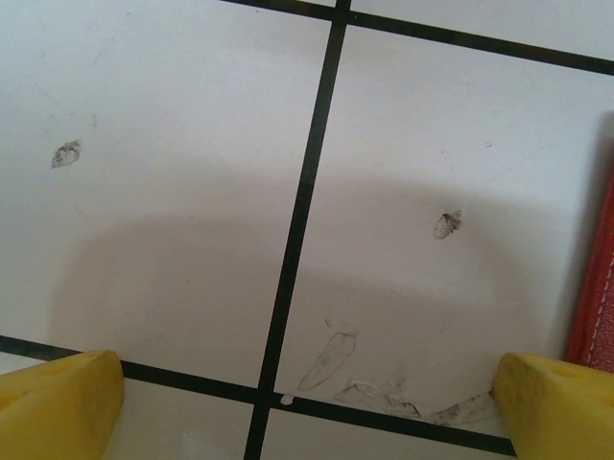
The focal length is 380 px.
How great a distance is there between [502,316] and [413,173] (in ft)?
0.14

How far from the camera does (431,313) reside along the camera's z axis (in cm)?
9.5

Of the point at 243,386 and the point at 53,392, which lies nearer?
the point at 53,392

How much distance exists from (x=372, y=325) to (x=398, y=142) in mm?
47

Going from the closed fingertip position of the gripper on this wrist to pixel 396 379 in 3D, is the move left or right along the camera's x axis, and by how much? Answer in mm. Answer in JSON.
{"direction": "right", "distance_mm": 21}

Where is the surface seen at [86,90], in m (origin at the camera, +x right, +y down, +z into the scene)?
(-0.057, -0.037, 0.098)

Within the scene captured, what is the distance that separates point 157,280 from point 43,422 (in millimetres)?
37

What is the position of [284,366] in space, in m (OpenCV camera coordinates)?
(-0.005, 0.033, 0.094)

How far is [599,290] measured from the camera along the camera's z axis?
0.09m

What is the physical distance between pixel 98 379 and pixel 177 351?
18mm

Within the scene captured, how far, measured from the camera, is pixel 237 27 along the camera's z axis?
0.325 ft

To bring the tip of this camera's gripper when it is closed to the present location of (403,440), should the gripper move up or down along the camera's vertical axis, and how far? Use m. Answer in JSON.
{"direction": "down", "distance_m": 0.017}

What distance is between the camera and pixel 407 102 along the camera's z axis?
98 millimetres

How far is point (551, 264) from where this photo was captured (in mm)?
95

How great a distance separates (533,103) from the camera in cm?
9.7

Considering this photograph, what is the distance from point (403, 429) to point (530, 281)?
1.92 inches

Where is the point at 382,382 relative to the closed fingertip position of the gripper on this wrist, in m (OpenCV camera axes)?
(0.018, 0.003, 0.000)

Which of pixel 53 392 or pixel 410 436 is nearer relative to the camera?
pixel 53 392

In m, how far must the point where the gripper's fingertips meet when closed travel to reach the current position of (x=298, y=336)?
0.009

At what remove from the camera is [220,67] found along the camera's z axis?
0.10 m

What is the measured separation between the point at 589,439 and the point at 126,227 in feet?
0.35

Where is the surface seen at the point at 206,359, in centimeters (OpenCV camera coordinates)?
(-2.5, 3.2, 9.4)

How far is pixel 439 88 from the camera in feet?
0.32

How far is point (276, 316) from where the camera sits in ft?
0.31
